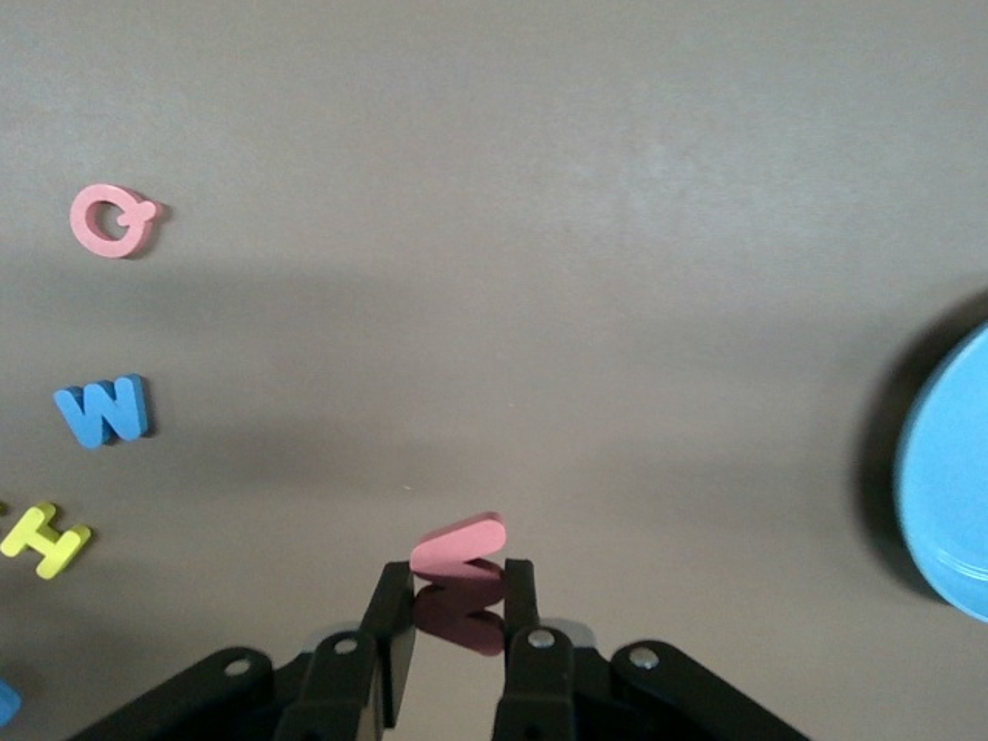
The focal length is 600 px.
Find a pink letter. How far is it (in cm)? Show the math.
Position in the image: (457, 545)
Endpoints: (455, 643), (459, 521)
Apparent size = sqrt((459 - 455)^2 + (643 - 521)^2) = 122 px
Actual size ≈ 3.2 cm
Distance = focal length * actual size / apparent size = 600 * 3.2 / 122 = 15.7 cm
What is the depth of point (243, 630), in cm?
32.8
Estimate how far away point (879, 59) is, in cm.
28.2
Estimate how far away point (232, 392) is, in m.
0.298
